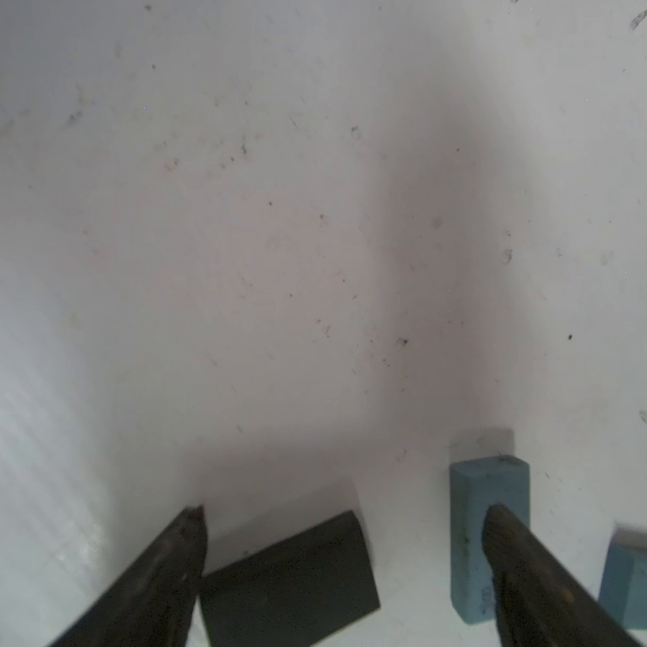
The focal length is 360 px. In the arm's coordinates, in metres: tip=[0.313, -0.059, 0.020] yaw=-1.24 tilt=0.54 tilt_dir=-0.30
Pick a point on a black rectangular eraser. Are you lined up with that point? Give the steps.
Black rectangular eraser: at (290, 582)
Where the gripper would land: (326, 497)
Error right in the picture ≈ -0.012 m
Error up in the picture ≈ -0.015 m
Picture right, in the arm's axes = (cos(yaw), sin(yaw)) = (cos(-1.24), sin(-1.24)) = (0.325, -0.946)
Picture up, in the arm's axes = (-sin(yaw), cos(yaw)) = (0.946, 0.325)
Move = error right × picture right + error up × picture up = -0.012 × (0.325, -0.946) + (-0.015) × (0.946, 0.325) = (-0.018, 0.006) m
Target = tip + move = (0.313, -0.059) + (-0.018, 0.006) = (0.295, -0.053) m
Distance to move = √((-0.018)² + 0.006²) = 0.019 m
Lined up (within 0.02 m)? 0.019 < 0.02, so yes
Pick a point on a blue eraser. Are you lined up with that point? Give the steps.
Blue eraser: at (488, 493)
Where the gripper would land: (326, 497)
Error right in the picture ≈ 0.049 m
Error up in the picture ≈ -0.002 m
Picture right, in the arm's axes = (cos(yaw), sin(yaw)) = (cos(-1.24), sin(-1.24)) = (0.325, -0.946)
Picture up, in the arm's axes = (-sin(yaw), cos(yaw)) = (0.946, 0.325)
Move = error right × picture right + error up × picture up = 0.049 × (0.325, -0.946) + (-0.002) × (0.946, 0.325) = (0.014, -0.047) m
Target = tip + move = (0.313, -0.059) + (0.014, -0.047) = (0.327, -0.106) m
Distance to move = √(0.014² + (-0.047)²) = 0.049 m
Lined up (within 0.02 m)? 0.049 ≥ 0.02, so no
